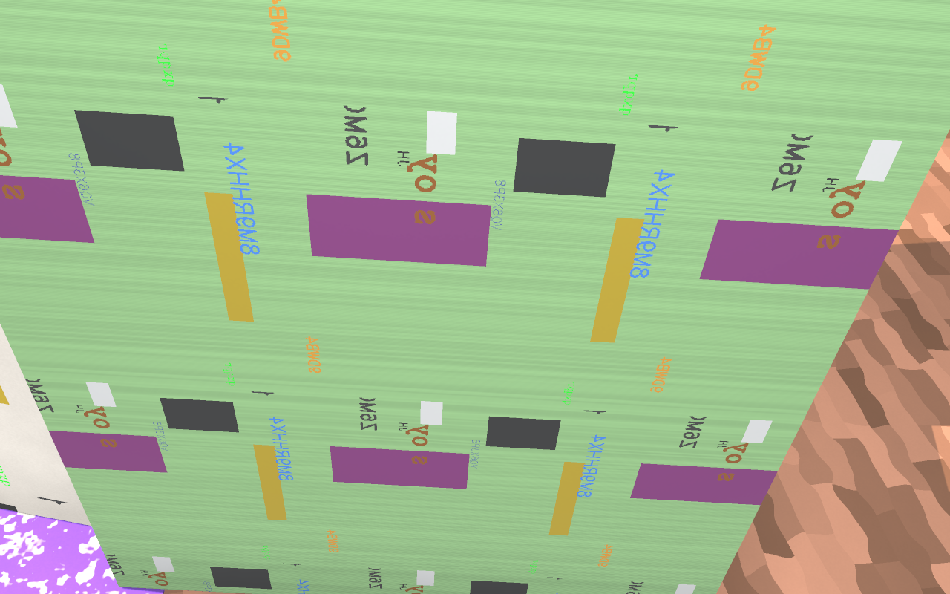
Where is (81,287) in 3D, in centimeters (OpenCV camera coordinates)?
(-9.0, -0.2, 20.0)

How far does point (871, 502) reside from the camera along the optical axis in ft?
1.120

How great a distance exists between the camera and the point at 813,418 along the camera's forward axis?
371 mm

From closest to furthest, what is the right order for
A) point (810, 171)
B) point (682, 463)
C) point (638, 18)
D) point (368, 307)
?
point (638, 18) < point (810, 171) < point (368, 307) < point (682, 463)

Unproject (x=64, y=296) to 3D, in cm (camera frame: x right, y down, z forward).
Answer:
(-9.5, 0.0, 20.2)

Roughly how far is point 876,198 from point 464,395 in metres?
0.106

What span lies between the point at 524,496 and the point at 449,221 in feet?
0.338

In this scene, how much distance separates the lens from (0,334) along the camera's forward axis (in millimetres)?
245

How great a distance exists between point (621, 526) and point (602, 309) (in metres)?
0.092

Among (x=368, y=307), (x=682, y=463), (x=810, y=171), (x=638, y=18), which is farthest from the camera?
(x=682, y=463)

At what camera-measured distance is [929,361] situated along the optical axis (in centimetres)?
39.9

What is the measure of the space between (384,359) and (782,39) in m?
0.115

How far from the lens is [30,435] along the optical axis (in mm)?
279

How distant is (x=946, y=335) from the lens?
413mm

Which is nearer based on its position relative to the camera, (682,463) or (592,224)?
(592,224)

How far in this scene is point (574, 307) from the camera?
0.658 feet

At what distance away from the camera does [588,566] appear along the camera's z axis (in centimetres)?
27.9

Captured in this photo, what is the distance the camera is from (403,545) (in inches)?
10.77

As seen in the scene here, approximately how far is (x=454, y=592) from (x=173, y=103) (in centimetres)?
19.3

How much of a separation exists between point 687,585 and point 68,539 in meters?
0.215

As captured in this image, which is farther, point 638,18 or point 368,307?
point 368,307

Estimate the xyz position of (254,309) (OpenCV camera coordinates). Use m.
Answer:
(-0.051, 0.003, 0.204)
